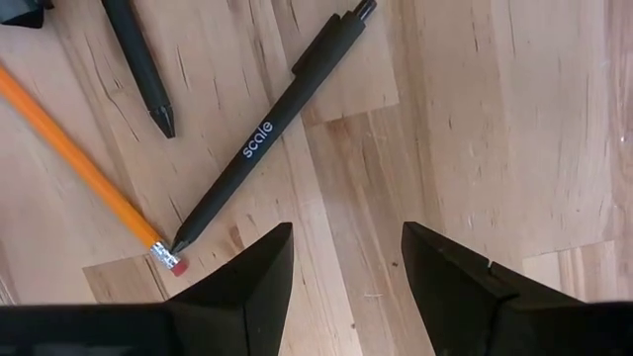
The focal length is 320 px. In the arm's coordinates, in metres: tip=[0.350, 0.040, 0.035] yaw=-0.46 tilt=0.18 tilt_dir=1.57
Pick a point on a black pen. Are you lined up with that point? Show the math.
Black pen: at (269, 126)
Spot straight below the gripper: (352, 200)
Offset right in the picture ≈ -0.036 m
Offset up in the picture ≈ 0.035 m
Picture right, in the arm's axes = (cos(yaw), sin(yaw)) = (cos(-0.46), sin(-0.46)) = (0.896, -0.444)
Picture up, in the arm's axes = (-sin(yaw), cos(yaw)) = (0.444, 0.896)
Move = offset right * picture right + offset up * picture up = -0.036 * (0.896, -0.444) + 0.035 * (0.444, 0.896) = (-0.017, 0.047) m
New position = tip + move = (0.350, 0.040) + (-0.017, 0.047) = (0.333, 0.087) m
Length of the move = sqrt((-0.017)^2 + 0.047^2) = 0.050 m
Lined up (within 0.02 m)? 0.050 >= 0.02, so no
